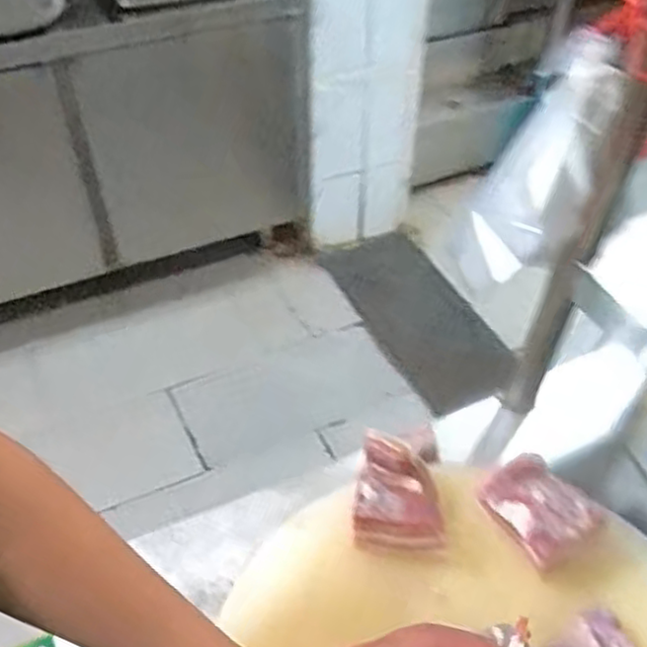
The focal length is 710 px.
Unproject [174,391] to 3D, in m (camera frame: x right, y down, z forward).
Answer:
(-0.397, 0.188, 1.896)

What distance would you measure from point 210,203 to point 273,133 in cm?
25.0

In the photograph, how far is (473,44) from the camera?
2.509 m

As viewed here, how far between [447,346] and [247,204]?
69.1cm

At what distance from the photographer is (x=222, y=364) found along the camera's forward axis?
201.9 cm

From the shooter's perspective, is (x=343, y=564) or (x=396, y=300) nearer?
(x=343, y=564)

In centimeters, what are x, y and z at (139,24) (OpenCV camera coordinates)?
(-37.6, -60.0, 159.4)

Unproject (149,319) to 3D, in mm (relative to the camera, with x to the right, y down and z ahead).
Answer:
(-510, -1, 2127)

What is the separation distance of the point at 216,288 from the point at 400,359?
2.023 feet

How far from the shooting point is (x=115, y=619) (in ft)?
1.435

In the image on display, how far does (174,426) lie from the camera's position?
186.3cm

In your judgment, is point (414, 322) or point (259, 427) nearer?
point (259, 427)

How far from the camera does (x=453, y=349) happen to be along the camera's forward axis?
199.5 cm

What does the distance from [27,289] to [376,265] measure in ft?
3.368

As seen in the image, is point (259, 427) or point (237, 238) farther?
point (237, 238)

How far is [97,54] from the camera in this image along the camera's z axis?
1615 millimetres

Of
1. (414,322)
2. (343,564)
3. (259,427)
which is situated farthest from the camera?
(414,322)

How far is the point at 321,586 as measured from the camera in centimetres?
65.3

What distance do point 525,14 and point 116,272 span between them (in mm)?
1484

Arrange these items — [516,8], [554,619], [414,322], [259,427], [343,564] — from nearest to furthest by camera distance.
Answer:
[554,619], [343,564], [259,427], [414,322], [516,8]

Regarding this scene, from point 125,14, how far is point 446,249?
112.8cm

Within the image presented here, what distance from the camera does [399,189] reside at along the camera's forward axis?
7.411 ft

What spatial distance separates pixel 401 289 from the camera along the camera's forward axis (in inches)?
85.32
